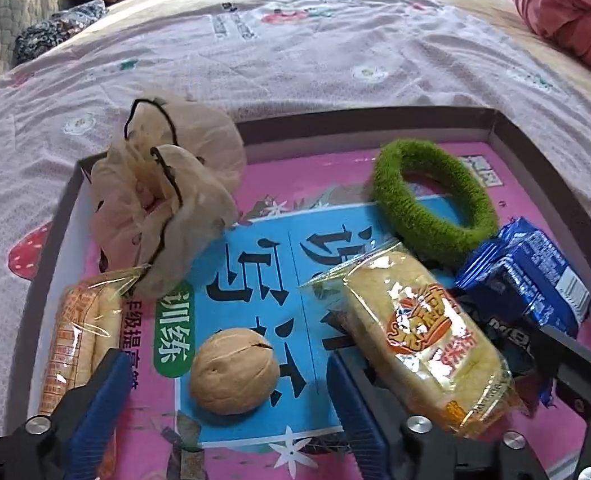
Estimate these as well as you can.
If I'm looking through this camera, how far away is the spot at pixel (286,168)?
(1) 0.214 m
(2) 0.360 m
(1)
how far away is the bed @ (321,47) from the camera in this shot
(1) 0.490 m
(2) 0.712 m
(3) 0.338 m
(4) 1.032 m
(3)
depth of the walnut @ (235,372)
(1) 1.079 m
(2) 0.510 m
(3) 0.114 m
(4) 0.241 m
(3)
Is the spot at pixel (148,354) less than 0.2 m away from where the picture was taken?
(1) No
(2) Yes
(2)
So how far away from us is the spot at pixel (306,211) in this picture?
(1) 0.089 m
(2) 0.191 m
(2)
